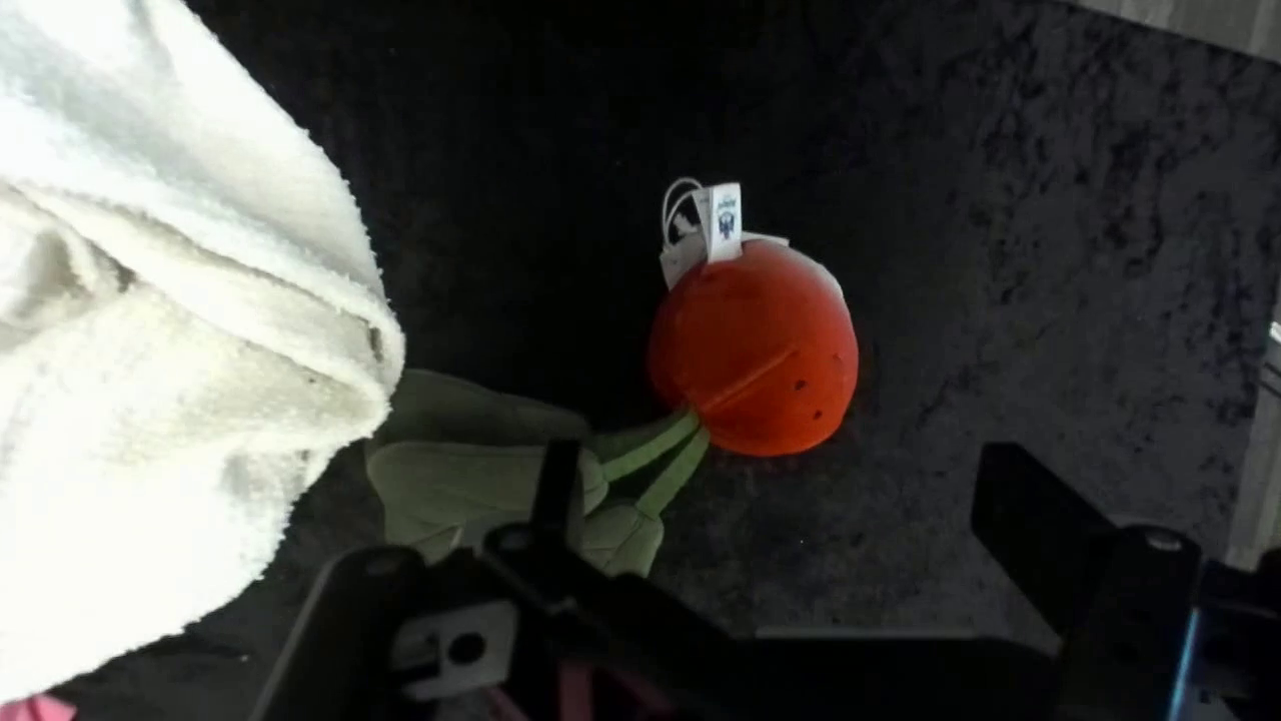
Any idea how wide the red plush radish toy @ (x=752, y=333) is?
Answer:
about 2.7 in
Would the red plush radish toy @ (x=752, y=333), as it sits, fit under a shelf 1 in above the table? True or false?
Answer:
false
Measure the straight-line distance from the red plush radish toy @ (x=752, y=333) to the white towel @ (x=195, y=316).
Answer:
about 6.6 in
